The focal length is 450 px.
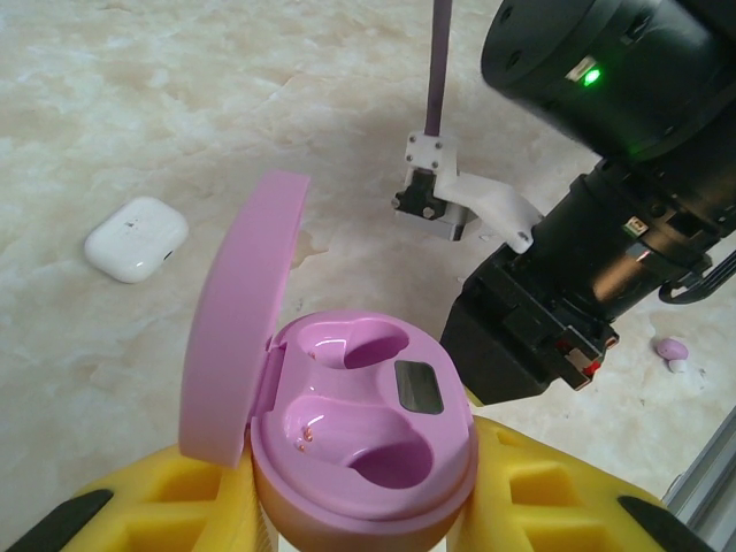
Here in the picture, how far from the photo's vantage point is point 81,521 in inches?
2.20

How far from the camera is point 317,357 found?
0.10 metres

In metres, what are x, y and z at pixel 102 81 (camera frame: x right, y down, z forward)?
(-0.212, -0.164, 0.368)

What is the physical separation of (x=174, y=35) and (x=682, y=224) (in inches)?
17.29

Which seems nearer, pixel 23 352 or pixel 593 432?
pixel 23 352

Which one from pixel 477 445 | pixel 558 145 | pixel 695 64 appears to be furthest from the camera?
pixel 558 145

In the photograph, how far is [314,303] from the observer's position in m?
0.31

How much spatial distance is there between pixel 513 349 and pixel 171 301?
205mm

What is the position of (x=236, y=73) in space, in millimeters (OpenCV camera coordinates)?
(-113, -189, 410)

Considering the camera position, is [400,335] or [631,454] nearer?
[400,335]

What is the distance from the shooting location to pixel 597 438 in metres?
0.30

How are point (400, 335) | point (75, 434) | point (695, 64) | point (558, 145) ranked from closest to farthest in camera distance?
point (400, 335), point (695, 64), point (75, 434), point (558, 145)

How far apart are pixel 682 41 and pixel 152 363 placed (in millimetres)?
278

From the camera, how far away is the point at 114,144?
0.34 m

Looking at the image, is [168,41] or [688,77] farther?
[168,41]

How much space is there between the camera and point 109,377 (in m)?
0.25

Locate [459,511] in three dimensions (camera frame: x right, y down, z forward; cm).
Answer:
(1.5, 3.5, 6.8)

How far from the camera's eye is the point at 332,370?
0.09 meters

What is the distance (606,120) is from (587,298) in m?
0.08

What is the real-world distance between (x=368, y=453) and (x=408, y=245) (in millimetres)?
283

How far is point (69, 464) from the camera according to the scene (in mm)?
228

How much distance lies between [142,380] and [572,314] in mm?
229

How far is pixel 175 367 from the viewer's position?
0.27 meters
